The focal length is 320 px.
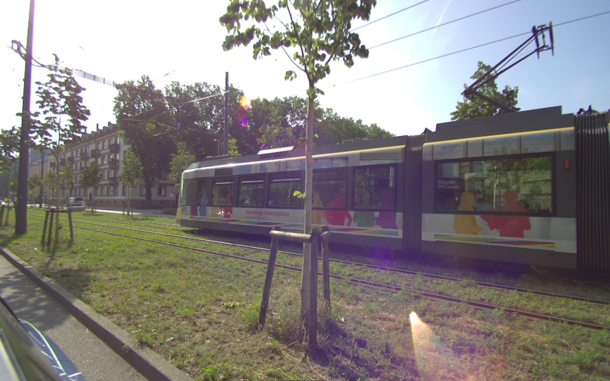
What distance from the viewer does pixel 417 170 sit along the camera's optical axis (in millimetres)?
10337

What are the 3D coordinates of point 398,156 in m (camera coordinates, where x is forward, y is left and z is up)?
(8.41, -2.60, 0.86)

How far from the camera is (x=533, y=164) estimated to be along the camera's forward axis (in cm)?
835

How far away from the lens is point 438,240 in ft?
24.8

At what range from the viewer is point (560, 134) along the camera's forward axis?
6.20 meters

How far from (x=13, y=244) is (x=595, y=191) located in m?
14.8

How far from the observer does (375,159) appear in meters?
8.85

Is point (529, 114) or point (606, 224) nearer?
point (606, 224)

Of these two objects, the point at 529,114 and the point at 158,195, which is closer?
the point at 529,114

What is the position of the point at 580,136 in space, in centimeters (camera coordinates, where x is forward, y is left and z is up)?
(605, -534, 98)

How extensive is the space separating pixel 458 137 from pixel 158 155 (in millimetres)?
50108

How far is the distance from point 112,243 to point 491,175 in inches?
469

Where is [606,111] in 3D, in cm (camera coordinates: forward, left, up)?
(599, -579, 144)

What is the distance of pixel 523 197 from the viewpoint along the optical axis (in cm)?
665

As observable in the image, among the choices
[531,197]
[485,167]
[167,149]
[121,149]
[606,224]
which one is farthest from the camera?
[121,149]

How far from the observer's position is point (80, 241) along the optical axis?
11878 mm

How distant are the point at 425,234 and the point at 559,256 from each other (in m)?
2.55

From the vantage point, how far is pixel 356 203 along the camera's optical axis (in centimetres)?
912

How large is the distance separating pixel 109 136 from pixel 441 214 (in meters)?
72.6

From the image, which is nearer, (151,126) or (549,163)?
(549,163)

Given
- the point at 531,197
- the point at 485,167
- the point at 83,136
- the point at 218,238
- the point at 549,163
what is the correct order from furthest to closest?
1. the point at 218,238
2. the point at 83,136
3. the point at 549,163
4. the point at 485,167
5. the point at 531,197

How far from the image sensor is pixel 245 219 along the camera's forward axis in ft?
40.1

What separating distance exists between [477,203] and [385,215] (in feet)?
7.23
